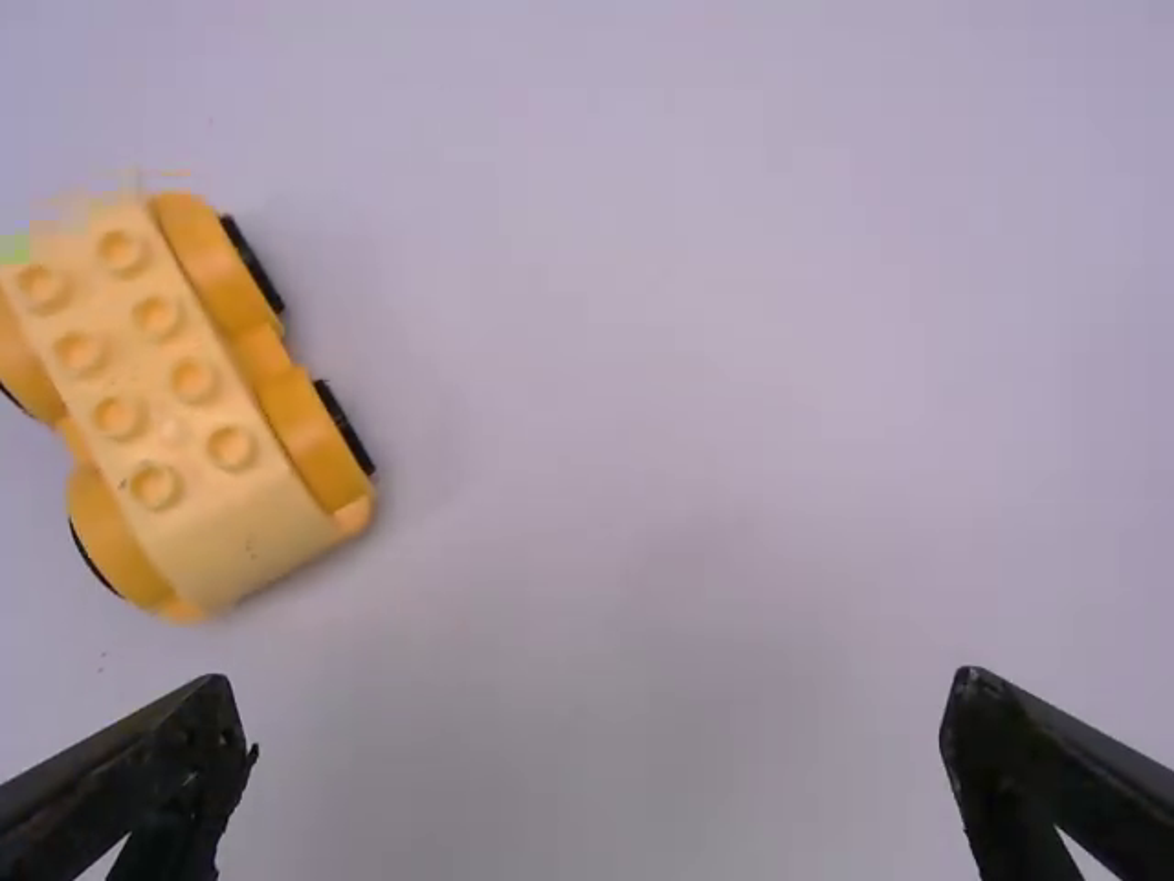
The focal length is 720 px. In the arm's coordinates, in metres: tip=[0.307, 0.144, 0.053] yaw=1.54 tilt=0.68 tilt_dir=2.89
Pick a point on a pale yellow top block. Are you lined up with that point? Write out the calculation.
Pale yellow top block: pixel (222, 512)
Spot straight below the gripper: (533, 660)
Error right in the image ≈ -0.067 m
Error up in the image ≈ 0.033 m
Image right, in the arm's axes = (cos(yaw), sin(yaw)) = (cos(1.54), sin(1.54)) = (0.031, 1.000)
Image up, in the arm's axes = (-sin(yaw), cos(yaw)) = (-1.000, 0.031)
Move = error right * image right + error up * image up = -0.067 * (0.031, 1.000) + 0.033 * (-1.000, 0.031) = (-0.035, -0.066) m
New position = tip + move = (0.307, 0.144) + (-0.035, -0.066) = (0.272, 0.078) m
Distance to move = sqrt((-0.035)^2 + (-0.066)^2) = 0.075 m
Lined up (within 0.02 m)? 0.075 >= 0.02, so no
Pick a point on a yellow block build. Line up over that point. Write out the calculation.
Yellow block build: pixel (222, 472)
Spot straight below the gripper: (533, 660)
Error right in the image ≈ -0.067 m
Error up in the image ≈ 0.041 m
Image right, in the arm's axes = (cos(yaw), sin(yaw)) = (cos(1.54), sin(1.54)) = (0.031, 1.000)
Image up, in the arm's axes = (-sin(yaw), cos(yaw)) = (-1.000, 0.031)
Move = error right * image right + error up * image up = -0.067 * (0.031, 1.000) + 0.041 * (-1.000, 0.031) = (-0.043, -0.066) m
New position = tip + move = (0.307, 0.144) + (-0.043, -0.066) = (0.264, 0.078) m
Distance to move = sqrt((-0.043)^2 + (-0.066)^2) = 0.079 m
Lined up already (within 0.02 m)? 0.079 >= 0.02, so no
